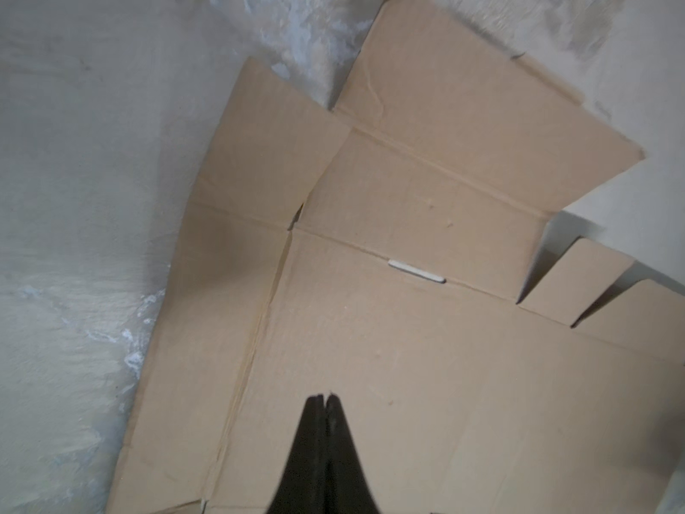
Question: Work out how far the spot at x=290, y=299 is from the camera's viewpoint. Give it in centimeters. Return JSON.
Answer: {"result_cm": 14.7}

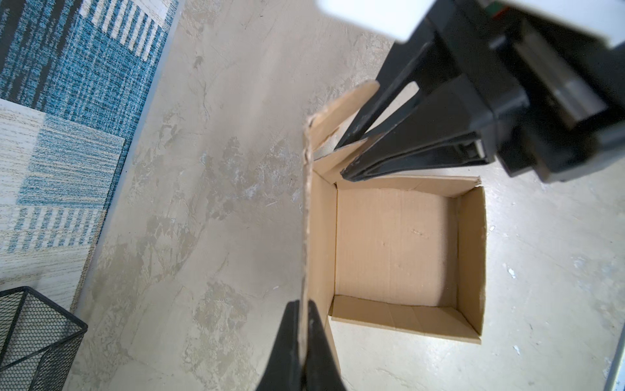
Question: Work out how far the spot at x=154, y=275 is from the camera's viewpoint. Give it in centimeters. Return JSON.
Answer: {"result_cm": 36.8}

